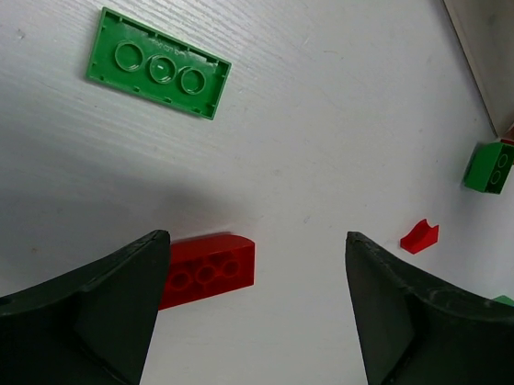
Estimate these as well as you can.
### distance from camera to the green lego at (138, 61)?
Approximately 6.8 in

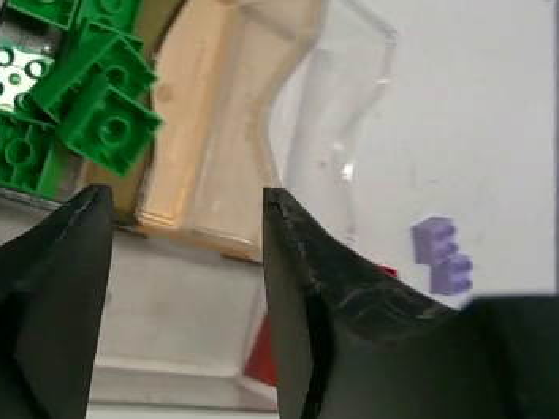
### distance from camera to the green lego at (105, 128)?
Approximately 10.6 in

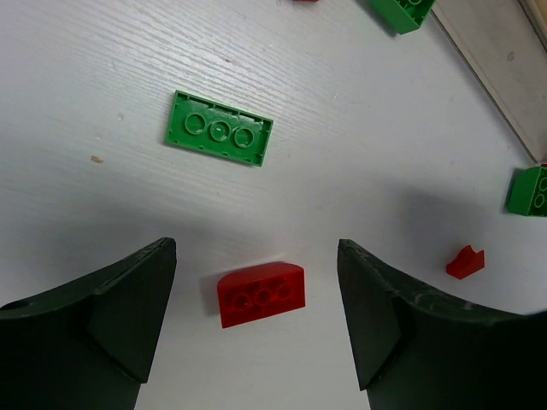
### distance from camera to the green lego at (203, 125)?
Approximately 8.3 in

